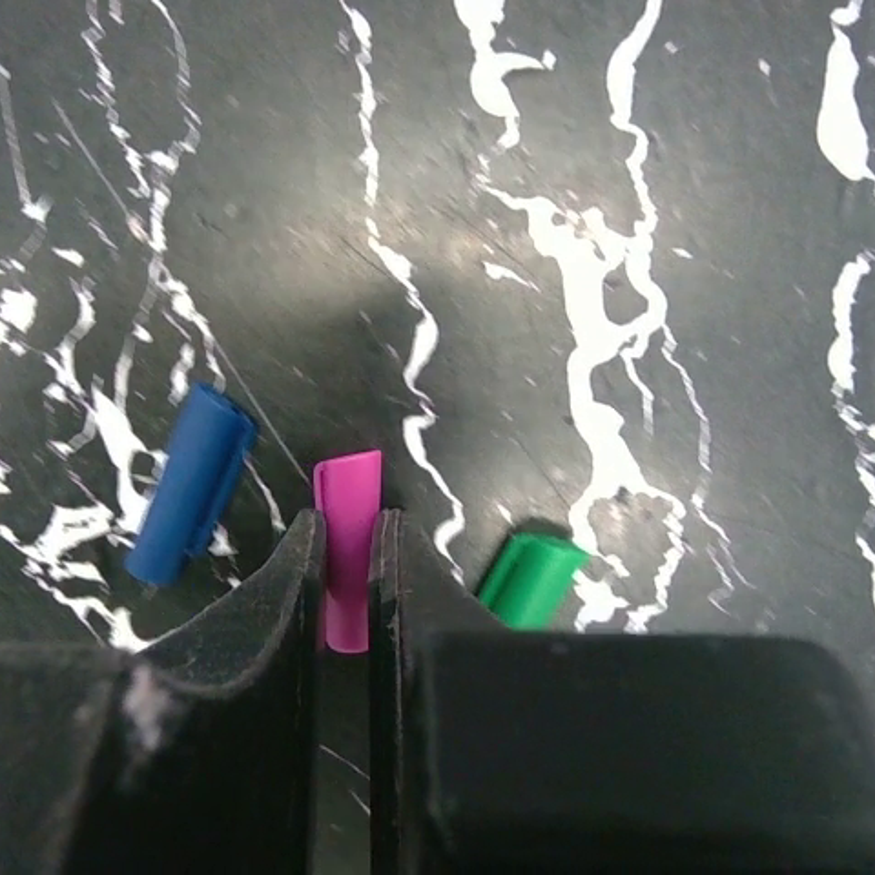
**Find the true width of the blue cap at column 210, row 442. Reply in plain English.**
A gripper closing on the blue cap at column 210, row 442 needs an opening of about 1.4 cm.

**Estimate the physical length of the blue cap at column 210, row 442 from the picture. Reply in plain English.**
At its longest, the blue cap at column 210, row 442 measures roughly 4.1 cm.

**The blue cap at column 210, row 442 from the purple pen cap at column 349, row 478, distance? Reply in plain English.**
The distance of the blue cap at column 210, row 442 from the purple pen cap at column 349, row 478 is about 2.8 cm.

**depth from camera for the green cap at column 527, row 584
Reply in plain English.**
In this image, the depth of the green cap at column 527, row 584 is roughly 14.6 cm.

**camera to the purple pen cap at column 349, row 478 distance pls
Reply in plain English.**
The camera's distance to the purple pen cap at column 349, row 478 comes out to 14.5 cm.

